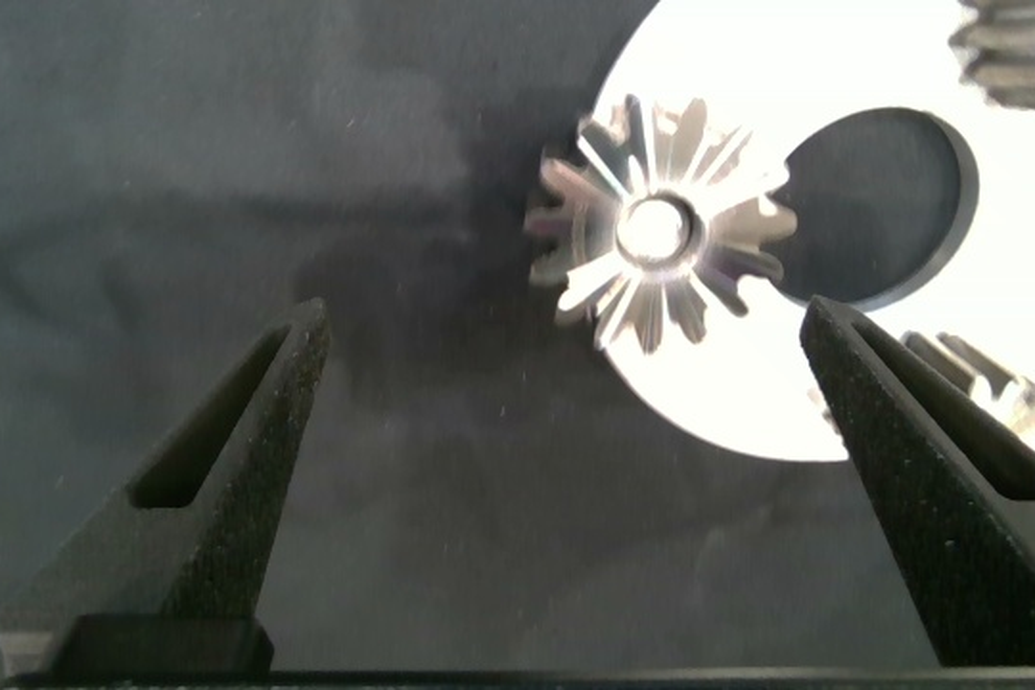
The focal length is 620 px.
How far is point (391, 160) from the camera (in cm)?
15.1
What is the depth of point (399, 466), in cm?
19.4
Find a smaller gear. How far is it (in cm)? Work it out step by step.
Location: (664, 219)
Endpoints: (561, 319), (749, 130)
Size in pixels = √((749 - 561)² + (319 - 130)²) = 267 px
Real size ≈ 4.8 cm
Depth = focal length · real size / size in pixels = 620 · 4.8 / 267 = 11.1 cm
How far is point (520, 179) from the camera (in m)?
0.152
